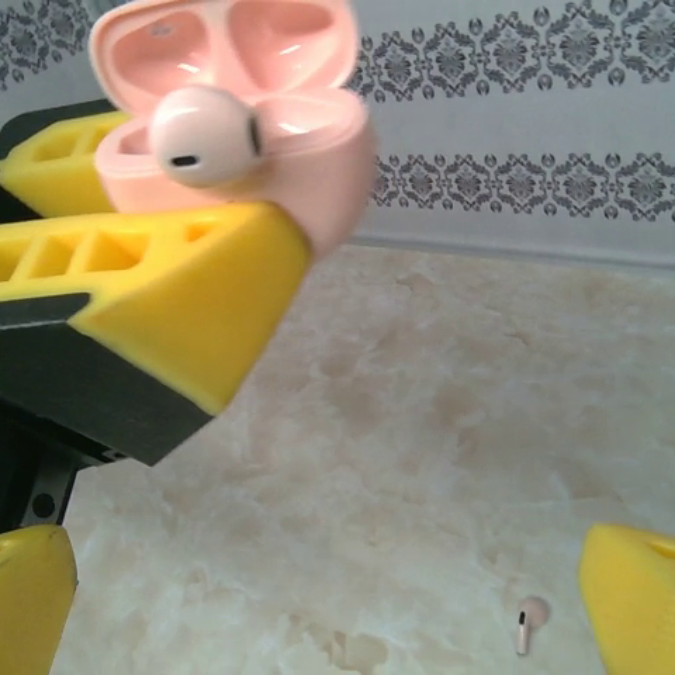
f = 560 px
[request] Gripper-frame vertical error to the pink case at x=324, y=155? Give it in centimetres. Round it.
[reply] up: 6 cm
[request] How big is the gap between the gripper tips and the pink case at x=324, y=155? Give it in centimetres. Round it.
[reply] 7 cm
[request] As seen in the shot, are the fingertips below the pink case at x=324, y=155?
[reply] yes
